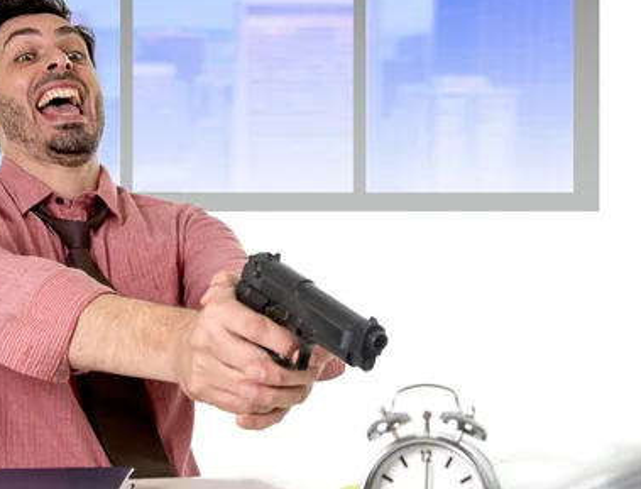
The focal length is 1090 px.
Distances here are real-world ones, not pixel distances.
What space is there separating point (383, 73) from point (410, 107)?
18cm

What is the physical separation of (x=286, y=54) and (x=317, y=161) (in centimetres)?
47

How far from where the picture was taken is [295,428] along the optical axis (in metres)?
4.06

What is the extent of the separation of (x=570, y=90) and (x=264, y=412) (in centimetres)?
329

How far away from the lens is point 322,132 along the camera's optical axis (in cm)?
440

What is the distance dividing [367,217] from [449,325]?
513mm

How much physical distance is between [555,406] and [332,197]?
1.16m

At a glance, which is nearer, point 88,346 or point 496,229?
point 88,346

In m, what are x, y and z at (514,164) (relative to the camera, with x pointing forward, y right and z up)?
(4.46, 0.79, 0.33)

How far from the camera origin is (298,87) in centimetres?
444

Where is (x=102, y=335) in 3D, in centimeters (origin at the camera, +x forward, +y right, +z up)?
(149, -30, -13)

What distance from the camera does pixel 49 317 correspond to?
151cm

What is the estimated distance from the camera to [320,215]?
416 cm

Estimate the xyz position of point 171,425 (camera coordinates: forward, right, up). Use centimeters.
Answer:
(202, -28, -34)

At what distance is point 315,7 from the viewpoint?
14.3ft

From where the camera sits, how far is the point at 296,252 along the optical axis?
414 centimetres

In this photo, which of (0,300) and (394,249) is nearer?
(0,300)

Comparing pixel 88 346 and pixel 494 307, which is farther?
pixel 494 307

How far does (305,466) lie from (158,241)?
2.09 metres

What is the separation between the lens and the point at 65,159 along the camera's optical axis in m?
2.19

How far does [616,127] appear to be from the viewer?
421 centimetres
